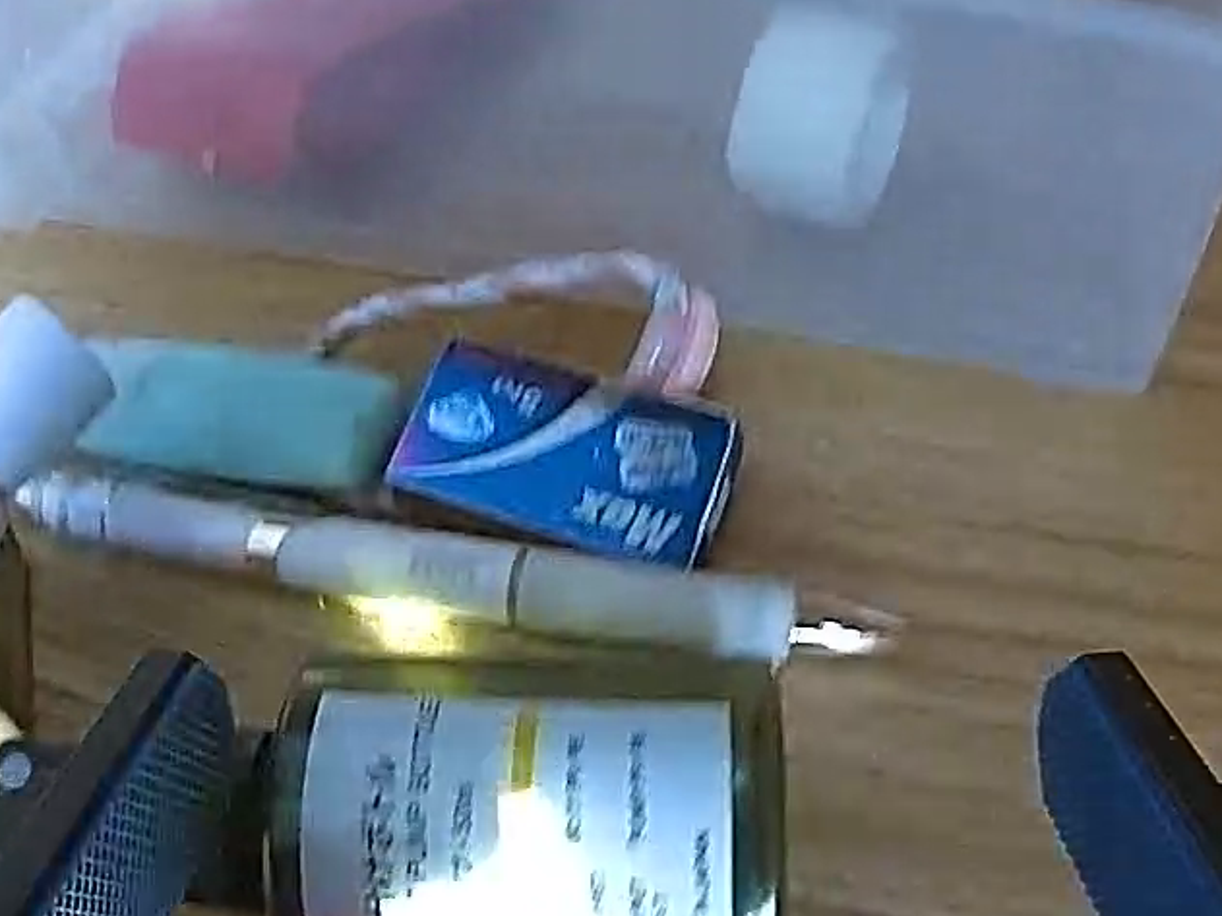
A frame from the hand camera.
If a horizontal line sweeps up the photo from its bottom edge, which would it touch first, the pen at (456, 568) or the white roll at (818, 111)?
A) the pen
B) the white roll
A
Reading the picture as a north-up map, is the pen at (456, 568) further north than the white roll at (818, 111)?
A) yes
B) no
B
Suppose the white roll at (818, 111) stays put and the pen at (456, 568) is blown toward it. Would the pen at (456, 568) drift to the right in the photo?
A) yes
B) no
A
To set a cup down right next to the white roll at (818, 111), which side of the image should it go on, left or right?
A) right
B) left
A
